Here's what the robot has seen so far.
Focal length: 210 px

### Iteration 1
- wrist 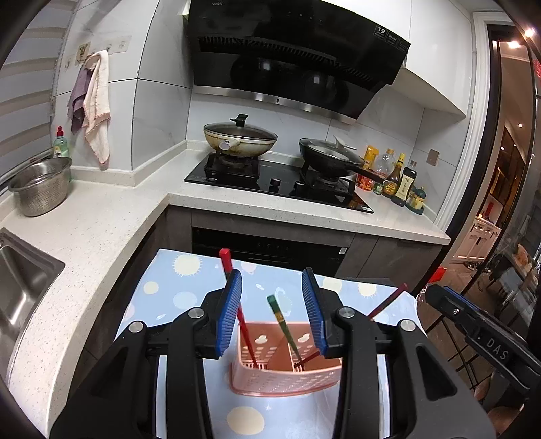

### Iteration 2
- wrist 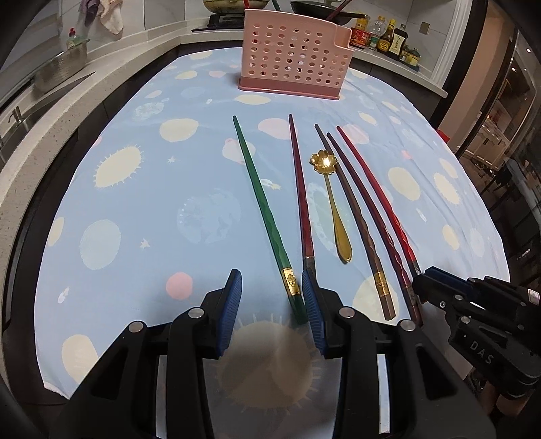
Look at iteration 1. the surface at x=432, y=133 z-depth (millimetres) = 945
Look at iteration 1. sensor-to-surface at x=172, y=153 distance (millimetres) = 867
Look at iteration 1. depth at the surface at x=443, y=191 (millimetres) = 873
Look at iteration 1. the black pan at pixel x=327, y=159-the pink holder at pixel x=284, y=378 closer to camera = pink holder
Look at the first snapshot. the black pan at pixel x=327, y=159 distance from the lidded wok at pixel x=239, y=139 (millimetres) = 358
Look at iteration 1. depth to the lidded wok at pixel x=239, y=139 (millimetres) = 715
